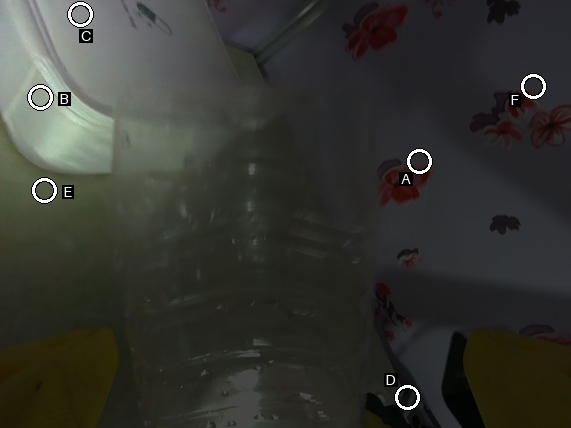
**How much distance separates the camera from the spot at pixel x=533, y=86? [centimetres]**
51.1 centimetres.

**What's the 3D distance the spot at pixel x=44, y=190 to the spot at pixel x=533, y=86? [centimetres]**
63.2 centimetres.

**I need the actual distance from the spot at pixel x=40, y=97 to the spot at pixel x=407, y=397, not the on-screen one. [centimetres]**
71.4 centimetres.

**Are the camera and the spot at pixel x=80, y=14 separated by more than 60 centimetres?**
No.

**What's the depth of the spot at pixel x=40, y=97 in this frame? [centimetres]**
25.4 centimetres.

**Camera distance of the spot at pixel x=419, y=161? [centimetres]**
60.9 centimetres.

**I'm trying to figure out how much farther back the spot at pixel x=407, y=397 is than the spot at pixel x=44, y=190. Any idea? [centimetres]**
35.7 centimetres.

